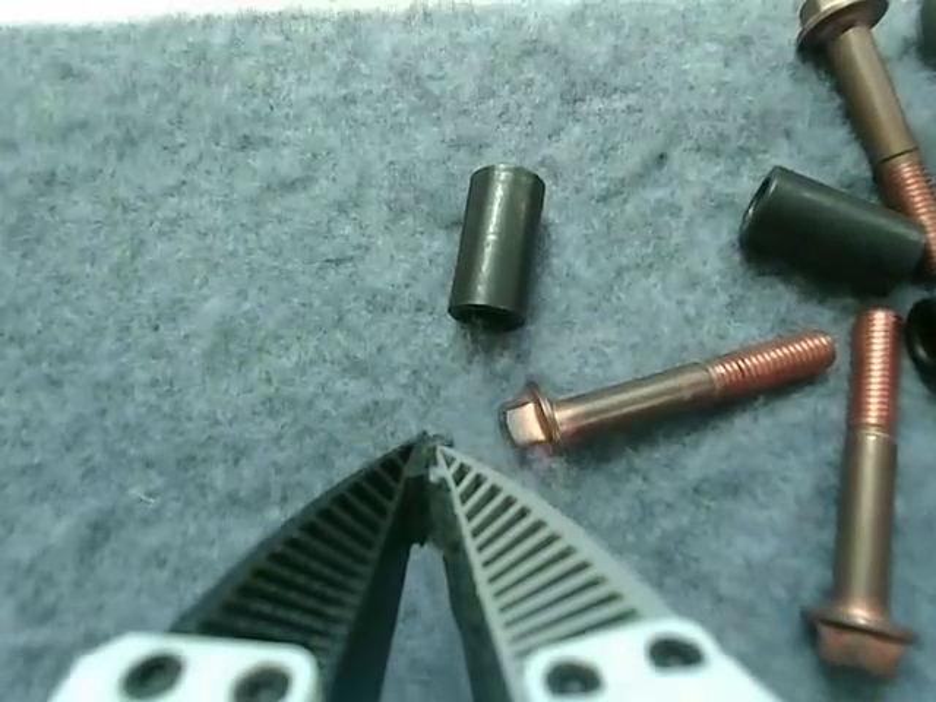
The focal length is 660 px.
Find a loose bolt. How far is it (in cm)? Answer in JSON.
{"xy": [666, 392], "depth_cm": 14.0}
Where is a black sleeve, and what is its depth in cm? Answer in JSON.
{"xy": [497, 243], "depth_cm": 14.5}
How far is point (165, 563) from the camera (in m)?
0.14
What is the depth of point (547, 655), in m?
0.07
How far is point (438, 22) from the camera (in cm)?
17.6
